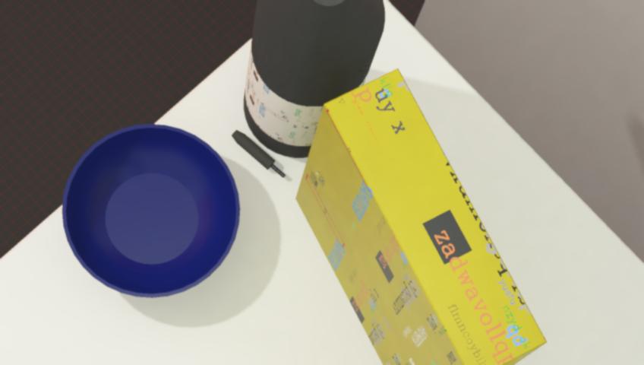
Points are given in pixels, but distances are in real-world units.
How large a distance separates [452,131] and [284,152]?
138 millimetres

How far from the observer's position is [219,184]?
140.8cm

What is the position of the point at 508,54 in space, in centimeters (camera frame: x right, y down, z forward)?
(20.3, -14.0, 197.4)

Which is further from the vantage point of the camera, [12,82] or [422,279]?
[12,82]

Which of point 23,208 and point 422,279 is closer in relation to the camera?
point 422,279

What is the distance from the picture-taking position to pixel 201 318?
1406mm

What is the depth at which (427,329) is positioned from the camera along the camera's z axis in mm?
1182

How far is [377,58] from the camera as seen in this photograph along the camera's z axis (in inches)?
57.64

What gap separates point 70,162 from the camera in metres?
2.127

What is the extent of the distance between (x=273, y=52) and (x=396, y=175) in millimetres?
131

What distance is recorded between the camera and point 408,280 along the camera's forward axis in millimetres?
1164

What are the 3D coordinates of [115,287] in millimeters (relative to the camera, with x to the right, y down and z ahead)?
(-157, 80, 1369)

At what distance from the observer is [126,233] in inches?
55.59

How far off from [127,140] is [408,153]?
1.071ft

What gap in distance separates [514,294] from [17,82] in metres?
1.130

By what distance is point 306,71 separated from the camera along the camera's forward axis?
1.212m

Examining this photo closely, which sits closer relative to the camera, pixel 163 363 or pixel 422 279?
pixel 422 279

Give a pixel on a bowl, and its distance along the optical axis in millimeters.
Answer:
[150,211], 1418 millimeters
